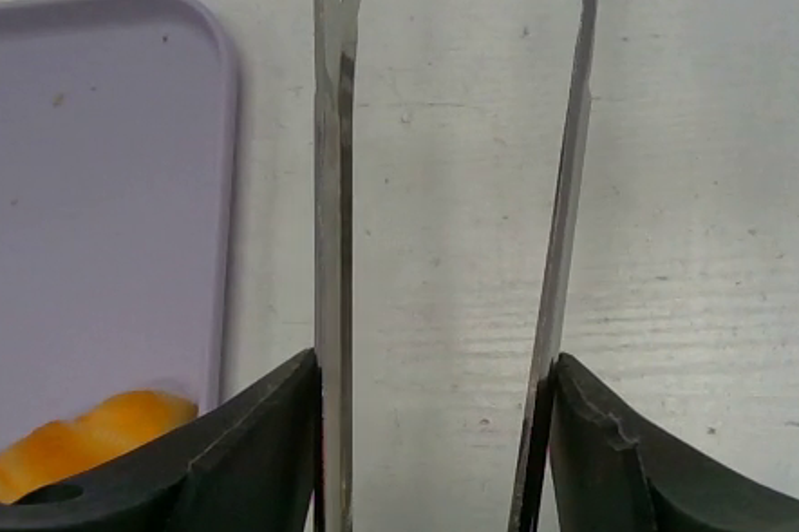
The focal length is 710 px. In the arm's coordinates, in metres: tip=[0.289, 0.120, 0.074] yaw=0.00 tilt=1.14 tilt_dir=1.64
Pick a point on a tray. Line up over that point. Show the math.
Tray: pixel (60, 136)
Going straight down, the gripper lands at: (477, 400)
Offset right in the image ~ -0.145 m
Offset up in the image ~ 0.091 m
Image right, in the arm's axes = (cos(yaw), sin(yaw)) = (cos(0.00), sin(0.00)) = (1.000, 0.000)
Image up, in the arm's axes = (-sin(yaw), cos(yaw)) = (0.000, 1.000)
Move = offset right * image right + offset up * image up = -0.145 * (1.000, 0.000) + 0.091 * (0.000, 1.000) = (-0.145, 0.091) m
New position = tip + move = (0.289, 0.120) + (-0.145, 0.091) = (0.144, 0.211) m
Distance to move = sqrt((-0.145)**2 + 0.091**2) = 0.171 m
Lined up before the move (within 0.02 m)? 0.171 >= 0.02, so no
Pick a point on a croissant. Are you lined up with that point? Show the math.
Croissant: pixel (125, 422)
Going straight down, the gripper lands at: (477, 400)
Offset right in the image ~ -0.095 m
Offset up in the image ~ -0.008 m
Image right, in the arm's axes = (cos(yaw), sin(yaw)) = (cos(0.00), sin(0.00)) = (1.000, 0.000)
Image up, in the arm's axes = (-sin(yaw), cos(yaw)) = (0.000, 1.000)
Move = offset right * image right + offset up * image up = -0.095 * (1.000, 0.000) + (-0.008) * (0.000, 1.000) = (-0.095, -0.008) m
New position = tip + move = (0.289, 0.120) + (-0.095, -0.008) = (0.194, 0.112) m
Distance to move = sqrt((-0.095)**2 + (-0.008)**2) = 0.095 m
Lined up (within 0.02 m)? 0.095 >= 0.02, so no
